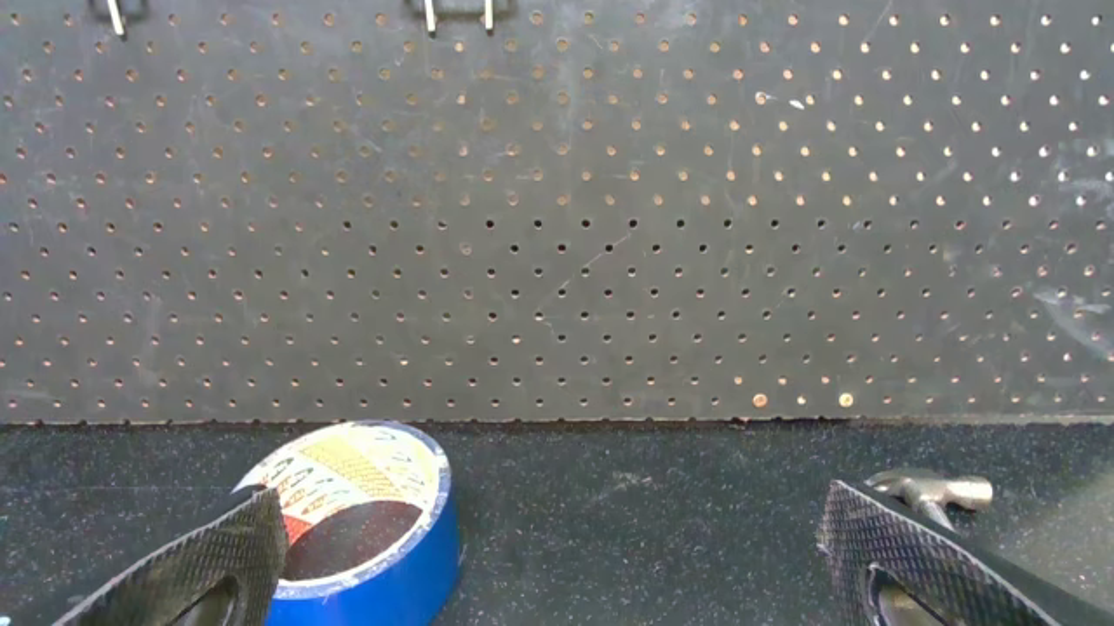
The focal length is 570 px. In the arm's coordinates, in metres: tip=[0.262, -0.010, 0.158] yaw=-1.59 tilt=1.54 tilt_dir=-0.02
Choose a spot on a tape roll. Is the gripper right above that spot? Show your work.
Tape roll: pixel (348, 512)
Spot straight below the gripper: below the image
Gap right in the image: about -0.100 m
Gap up in the image: about 0.117 m
Image right, in the arm's axes = (cos(yaw), sin(yaw)) = (cos(-1.59), sin(-1.59)) = (-0.019, -1.000)
Image up, in the arm's axes = (-sin(yaw), cos(yaw)) = (1.000, -0.019)
Move = gap right * image right + gap up * image up = -0.100 * (-0.019, -1.000) + 0.117 * (1.000, -0.019) = (0.119, 0.098) m
New position = tip + move = (0.262, -0.010) + (0.119, 0.098) = (0.381, 0.088) m
Distance to move = sqrt(0.119^2 + 0.098^2) = 0.154 m
Lined up (within 0.02 m)? 0.154 >= 0.02, so no
